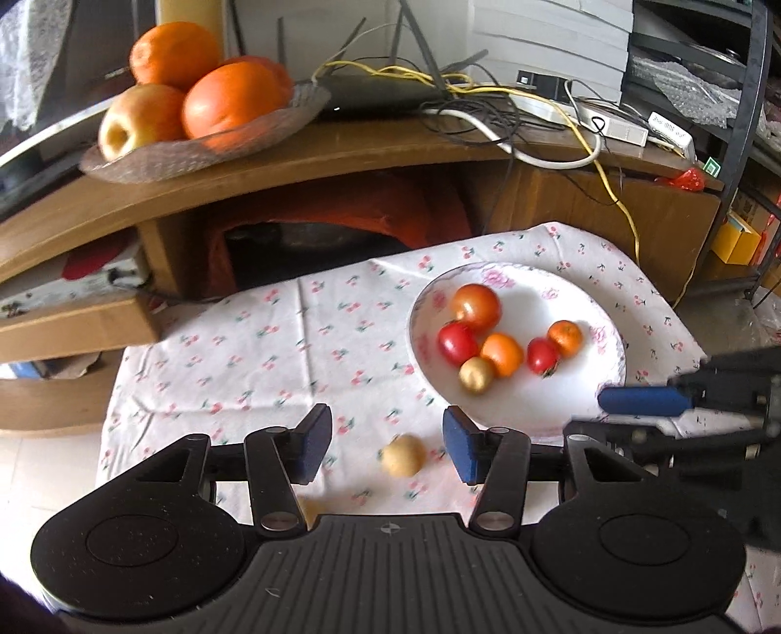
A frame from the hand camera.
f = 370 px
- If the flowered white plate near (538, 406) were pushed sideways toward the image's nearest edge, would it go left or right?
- right
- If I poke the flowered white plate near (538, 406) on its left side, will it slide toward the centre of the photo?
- no
